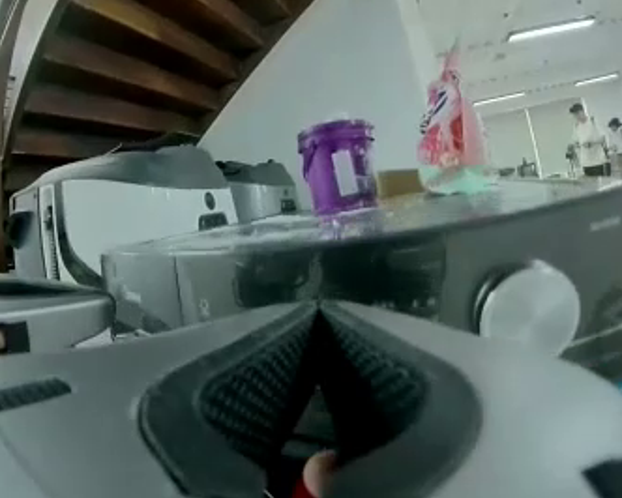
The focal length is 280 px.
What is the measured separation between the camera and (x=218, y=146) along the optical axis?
1.858 meters

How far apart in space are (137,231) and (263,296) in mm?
506

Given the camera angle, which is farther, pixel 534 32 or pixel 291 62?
pixel 534 32

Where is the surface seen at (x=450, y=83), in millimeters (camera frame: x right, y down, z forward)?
(224, -250, 362)

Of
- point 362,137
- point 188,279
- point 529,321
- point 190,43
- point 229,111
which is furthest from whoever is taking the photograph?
point 229,111

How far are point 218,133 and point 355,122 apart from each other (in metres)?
1.631

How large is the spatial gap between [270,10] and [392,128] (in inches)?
42.07

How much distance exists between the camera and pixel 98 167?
56.6cm

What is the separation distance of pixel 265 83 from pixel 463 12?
235.7 centimetres

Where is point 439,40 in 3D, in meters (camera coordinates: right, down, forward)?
(1.595, -2.450, 2.596)

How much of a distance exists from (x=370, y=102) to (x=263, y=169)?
2.438ft

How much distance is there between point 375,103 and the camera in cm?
143.5

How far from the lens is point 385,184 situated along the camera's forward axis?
3.535 feet

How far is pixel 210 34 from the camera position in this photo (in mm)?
1266

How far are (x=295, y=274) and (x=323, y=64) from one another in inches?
66.34

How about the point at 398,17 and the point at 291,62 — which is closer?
the point at 398,17

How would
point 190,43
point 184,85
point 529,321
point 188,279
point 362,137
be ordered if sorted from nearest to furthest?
point 529,321, point 188,279, point 362,137, point 190,43, point 184,85

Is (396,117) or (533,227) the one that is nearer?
(533,227)

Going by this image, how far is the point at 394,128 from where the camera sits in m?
1.442

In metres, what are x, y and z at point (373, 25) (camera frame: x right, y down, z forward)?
(0.381, -1.310, 1.303)

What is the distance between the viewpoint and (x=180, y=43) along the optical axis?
45.02 inches

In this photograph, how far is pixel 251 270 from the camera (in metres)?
0.223

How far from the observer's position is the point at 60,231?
57.2 cm
